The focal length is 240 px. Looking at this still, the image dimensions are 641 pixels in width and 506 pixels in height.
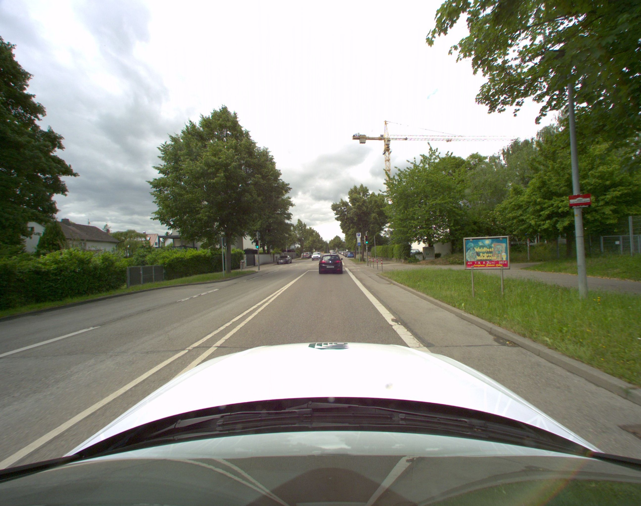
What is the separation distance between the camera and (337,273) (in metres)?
18.2

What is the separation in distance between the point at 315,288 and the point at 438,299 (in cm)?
503

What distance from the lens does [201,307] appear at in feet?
23.6

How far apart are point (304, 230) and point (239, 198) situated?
44.2 metres

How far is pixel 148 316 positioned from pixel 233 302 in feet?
7.29

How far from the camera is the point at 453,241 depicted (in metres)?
26.0

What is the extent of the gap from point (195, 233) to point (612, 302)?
1934 centimetres

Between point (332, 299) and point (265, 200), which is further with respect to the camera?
point (265, 200)

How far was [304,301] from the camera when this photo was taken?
7.77 meters

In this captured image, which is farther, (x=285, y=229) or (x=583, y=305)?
(x=285, y=229)

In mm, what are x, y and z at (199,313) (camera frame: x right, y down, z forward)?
(-3344, 1644, 6403)

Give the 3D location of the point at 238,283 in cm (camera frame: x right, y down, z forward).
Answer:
(-504, 183, 1396)

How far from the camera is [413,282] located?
32.8 feet

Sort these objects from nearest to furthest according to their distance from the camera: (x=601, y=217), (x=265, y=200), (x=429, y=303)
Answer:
(x=429, y=303)
(x=601, y=217)
(x=265, y=200)

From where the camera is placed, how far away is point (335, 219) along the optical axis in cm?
3349

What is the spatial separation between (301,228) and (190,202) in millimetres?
46262

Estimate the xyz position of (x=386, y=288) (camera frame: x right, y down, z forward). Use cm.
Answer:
(250, 150, 979)

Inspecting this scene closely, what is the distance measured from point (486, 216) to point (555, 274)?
11930 millimetres

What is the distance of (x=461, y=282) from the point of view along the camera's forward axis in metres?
8.95

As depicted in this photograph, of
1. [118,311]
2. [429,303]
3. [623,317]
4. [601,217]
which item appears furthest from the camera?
[601,217]

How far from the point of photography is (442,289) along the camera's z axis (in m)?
7.86

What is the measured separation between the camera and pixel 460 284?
27.5ft

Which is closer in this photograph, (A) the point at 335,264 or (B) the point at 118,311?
(B) the point at 118,311
